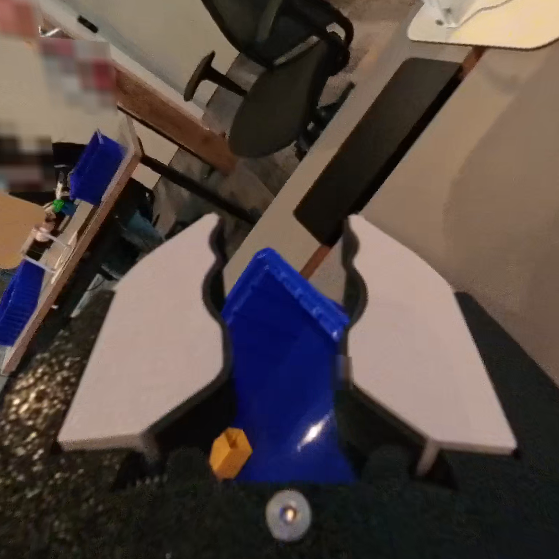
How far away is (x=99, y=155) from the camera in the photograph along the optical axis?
1.556 m

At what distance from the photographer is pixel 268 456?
415 mm

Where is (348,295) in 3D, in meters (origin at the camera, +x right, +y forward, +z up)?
(0.019, 0.105, -0.003)

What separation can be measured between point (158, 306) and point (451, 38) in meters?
0.500

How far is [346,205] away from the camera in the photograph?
46.5cm

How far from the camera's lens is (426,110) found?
0.422m

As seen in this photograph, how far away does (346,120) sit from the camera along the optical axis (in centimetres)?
52.6

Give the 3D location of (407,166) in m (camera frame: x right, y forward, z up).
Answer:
(0.142, 0.414, 0.128)

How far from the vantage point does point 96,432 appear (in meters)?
0.066

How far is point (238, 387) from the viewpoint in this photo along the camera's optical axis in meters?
0.436

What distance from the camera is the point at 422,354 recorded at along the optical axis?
7.8cm

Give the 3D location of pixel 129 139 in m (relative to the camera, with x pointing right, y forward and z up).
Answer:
(-0.659, 1.666, 0.633)

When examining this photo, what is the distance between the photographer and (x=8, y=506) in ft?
0.188

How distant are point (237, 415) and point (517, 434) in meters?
0.422
